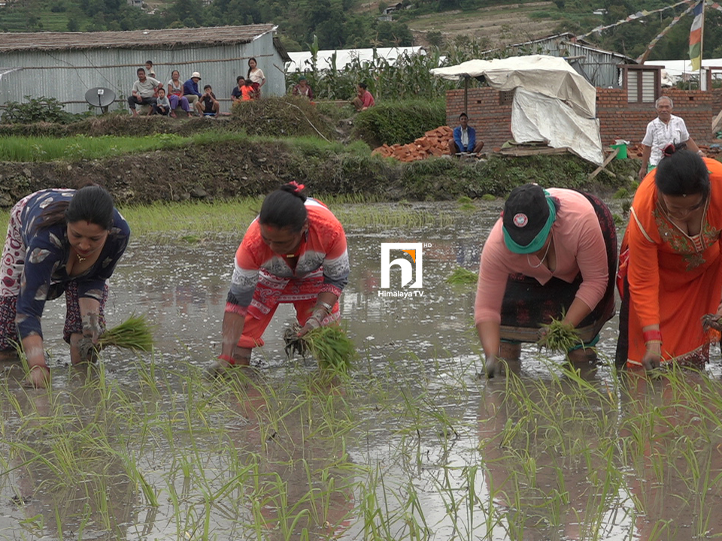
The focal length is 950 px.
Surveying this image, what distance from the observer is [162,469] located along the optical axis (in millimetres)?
3161

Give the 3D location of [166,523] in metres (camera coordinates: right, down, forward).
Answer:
(-0.55, 0.72, 2.71)

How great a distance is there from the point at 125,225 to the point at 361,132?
14632mm

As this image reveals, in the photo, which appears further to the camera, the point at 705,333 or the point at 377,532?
the point at 705,333

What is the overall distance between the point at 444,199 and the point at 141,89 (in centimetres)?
813

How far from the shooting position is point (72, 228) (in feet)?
13.1

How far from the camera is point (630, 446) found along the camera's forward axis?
10.4 feet

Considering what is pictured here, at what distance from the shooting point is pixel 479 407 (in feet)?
12.4

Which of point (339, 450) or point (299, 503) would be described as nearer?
point (299, 503)

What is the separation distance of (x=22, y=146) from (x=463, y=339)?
9.97 m

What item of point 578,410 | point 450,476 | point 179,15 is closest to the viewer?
point 450,476

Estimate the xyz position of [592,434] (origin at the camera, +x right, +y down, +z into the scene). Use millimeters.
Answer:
(830, 590, 3371)

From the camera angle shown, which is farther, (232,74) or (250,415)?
(232,74)

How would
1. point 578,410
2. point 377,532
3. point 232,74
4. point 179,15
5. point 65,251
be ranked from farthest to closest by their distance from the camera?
point 179,15, point 232,74, point 65,251, point 578,410, point 377,532

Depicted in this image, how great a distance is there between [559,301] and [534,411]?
43.2 inches

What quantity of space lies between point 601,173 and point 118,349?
39.4 feet

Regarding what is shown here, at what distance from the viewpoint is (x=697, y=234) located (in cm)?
389

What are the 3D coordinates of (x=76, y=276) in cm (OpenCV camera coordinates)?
(-138, 3, 462)

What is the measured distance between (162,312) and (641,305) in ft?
10.8

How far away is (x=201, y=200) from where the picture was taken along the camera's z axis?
1378 cm

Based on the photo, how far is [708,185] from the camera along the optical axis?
142 inches

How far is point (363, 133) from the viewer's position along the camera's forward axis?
61.8 feet

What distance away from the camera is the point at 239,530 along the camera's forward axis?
104 inches
